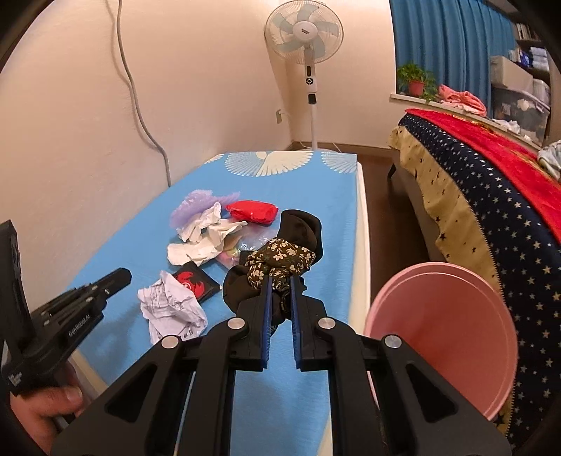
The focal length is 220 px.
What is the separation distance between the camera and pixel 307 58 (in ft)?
3.199

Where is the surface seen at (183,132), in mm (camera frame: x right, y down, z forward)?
(-271, -273, 516)

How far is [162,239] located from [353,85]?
1486 mm

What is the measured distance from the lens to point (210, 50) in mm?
512

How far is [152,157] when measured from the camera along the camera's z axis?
0.433 m

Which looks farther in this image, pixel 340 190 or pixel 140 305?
pixel 340 190

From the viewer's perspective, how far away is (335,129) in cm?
142.2

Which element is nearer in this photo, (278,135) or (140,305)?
(140,305)

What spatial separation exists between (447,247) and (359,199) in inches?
9.66

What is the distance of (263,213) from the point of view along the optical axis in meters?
0.342

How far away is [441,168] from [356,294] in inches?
18.44

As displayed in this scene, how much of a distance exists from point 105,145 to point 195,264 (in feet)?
1.048

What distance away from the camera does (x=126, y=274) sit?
0.174 meters

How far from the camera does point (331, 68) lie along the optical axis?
113.0 cm

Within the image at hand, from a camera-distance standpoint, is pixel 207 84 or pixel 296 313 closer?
pixel 296 313

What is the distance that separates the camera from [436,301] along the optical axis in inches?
10.42

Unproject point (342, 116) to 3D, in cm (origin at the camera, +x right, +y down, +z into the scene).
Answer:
(44.5, -81.3, 134.4)

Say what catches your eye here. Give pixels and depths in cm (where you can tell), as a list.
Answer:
- starred bedspread [491,210]
- crumpled printed paper [172,309]: 20.9 cm
- standing fan [303,31]
- red emblem [195,284]: 25.2 cm
